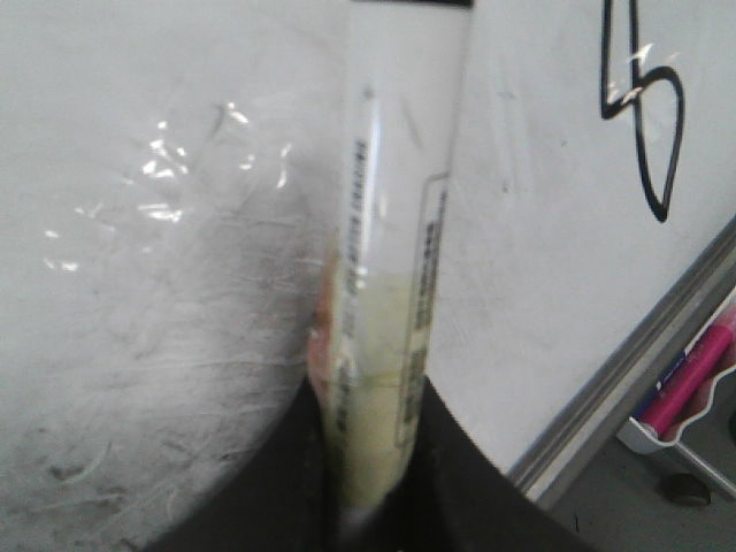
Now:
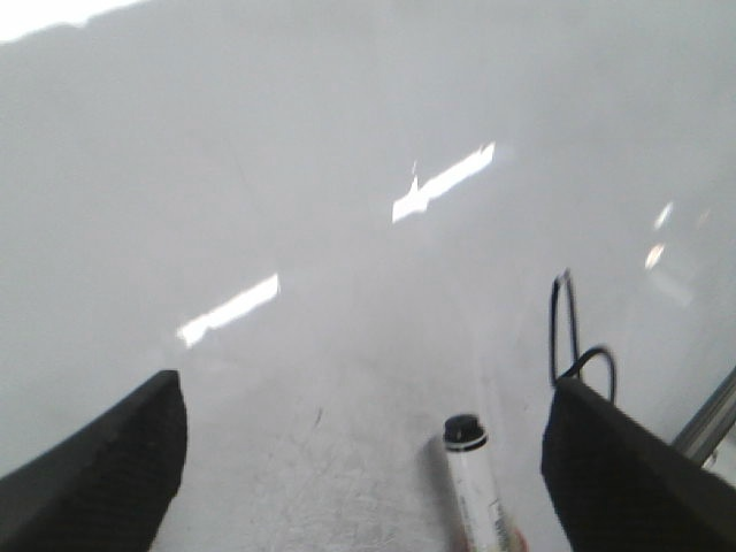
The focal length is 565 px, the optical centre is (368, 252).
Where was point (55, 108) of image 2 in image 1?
out of view
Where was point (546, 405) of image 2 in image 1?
[594, 144]
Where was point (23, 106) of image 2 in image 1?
out of view
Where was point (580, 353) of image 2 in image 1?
[641, 72]
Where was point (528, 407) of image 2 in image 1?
[566, 144]
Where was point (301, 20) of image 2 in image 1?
out of view
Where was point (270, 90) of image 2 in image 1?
out of view
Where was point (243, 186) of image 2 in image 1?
out of view
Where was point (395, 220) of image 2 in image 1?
out of view
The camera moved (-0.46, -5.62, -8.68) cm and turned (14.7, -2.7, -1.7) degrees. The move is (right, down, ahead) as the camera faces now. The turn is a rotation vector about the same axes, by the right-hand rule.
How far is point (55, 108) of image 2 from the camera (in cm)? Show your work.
Match in image 1: out of view, so can't triangulate
Depth by eye ~ 17.3 cm
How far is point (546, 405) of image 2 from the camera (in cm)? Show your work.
Match in image 1: (594, 144)
Lens distortion: small
Without the rotation = (594, 144) rotated by (-14.7, 2.7, 1.7) degrees = (623, 297)
Parallax in y = 297 - 405 = -108 px
Pixels from centre = 297 - 252 = 45 px
Depth = (focal length * move down - pixels from centre * move ahead) / parallax = (565 * (-5.62) - 45 * (-8.68)) / (-108) = (-3175.3 - (-390.6)) / (-108) = -2784.7 / (-108) = 25.8 cm
